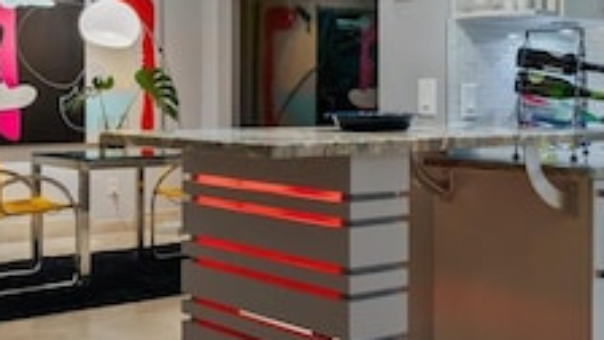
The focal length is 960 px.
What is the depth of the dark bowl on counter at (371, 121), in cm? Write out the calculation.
Endpoints: (330, 120), (411, 123)
Real size: about 22.0 cm
Apparent size = sqrt((411 - 330)^2 + (123 - 120)^2) = 81 px
Depth = focal length * real size / apparent size = 960 * 22.0 / 81 = 260.7 cm
